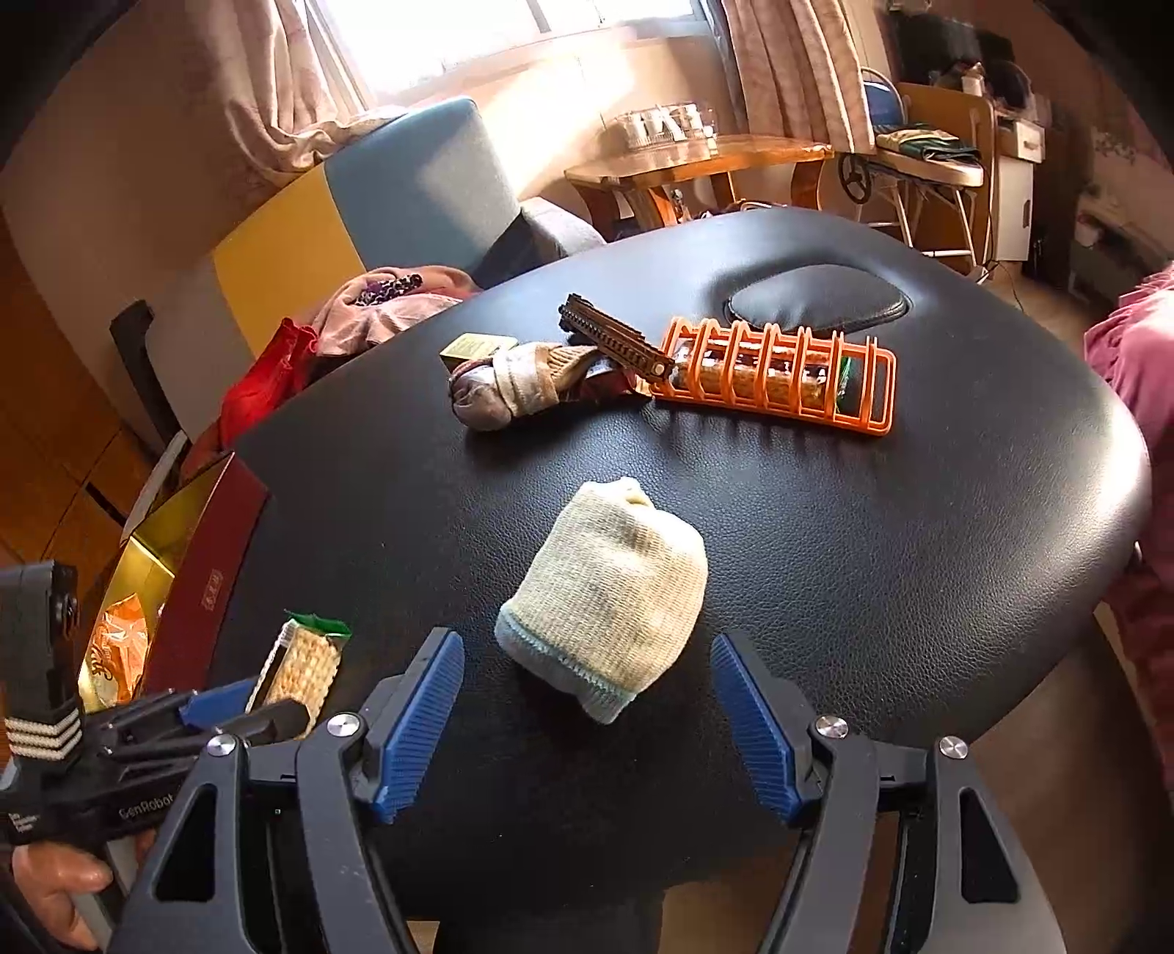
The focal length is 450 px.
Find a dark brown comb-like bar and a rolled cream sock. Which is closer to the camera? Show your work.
Dark brown comb-like bar: pixel (613, 342), depth ≈ 24.7 cm
Rolled cream sock: pixel (606, 595), depth ≈ 13.8 cm
Depths: 13.8 < 24.7
Answer: rolled cream sock
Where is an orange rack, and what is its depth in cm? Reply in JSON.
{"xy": [778, 379], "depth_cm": 20.7}
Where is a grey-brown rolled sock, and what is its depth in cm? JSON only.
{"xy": [513, 382], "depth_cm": 25.8}
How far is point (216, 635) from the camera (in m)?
0.25
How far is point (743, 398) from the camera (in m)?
0.23
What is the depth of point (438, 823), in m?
0.14
